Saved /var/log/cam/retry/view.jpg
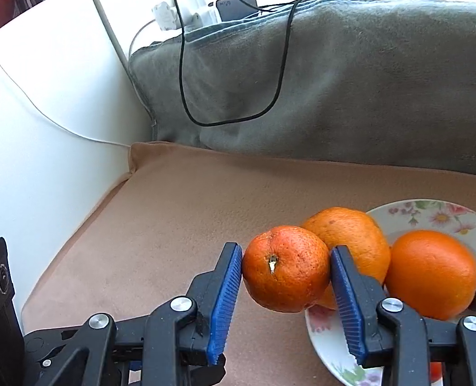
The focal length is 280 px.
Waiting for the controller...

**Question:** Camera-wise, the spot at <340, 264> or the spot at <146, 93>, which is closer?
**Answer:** the spot at <340, 264>

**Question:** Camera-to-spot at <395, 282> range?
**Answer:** 160 millimetres

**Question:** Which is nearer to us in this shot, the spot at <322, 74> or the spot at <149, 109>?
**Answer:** the spot at <322, 74>

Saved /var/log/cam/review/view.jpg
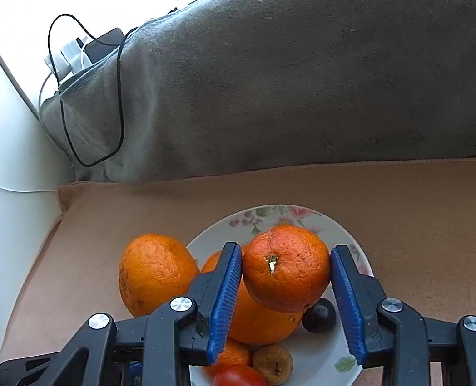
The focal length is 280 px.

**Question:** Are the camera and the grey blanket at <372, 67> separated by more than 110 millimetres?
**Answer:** yes

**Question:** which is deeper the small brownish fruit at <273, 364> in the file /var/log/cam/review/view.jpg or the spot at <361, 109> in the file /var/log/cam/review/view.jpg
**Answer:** the spot at <361, 109> in the file /var/log/cam/review/view.jpg

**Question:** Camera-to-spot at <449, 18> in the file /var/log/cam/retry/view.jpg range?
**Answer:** 137 millimetres

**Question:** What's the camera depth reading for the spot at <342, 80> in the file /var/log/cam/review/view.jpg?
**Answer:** 176 millimetres

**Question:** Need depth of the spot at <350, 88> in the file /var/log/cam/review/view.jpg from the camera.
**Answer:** 179 millimetres

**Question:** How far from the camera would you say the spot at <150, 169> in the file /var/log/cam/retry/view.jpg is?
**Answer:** 507 millimetres

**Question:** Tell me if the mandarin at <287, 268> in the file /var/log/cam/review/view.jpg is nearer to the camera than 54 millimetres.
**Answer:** no

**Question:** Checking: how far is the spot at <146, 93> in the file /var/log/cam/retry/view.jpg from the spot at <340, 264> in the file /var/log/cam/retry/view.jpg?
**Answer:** 477 millimetres

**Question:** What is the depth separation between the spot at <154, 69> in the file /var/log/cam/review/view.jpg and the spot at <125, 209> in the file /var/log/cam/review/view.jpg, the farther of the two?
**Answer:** 176 millimetres

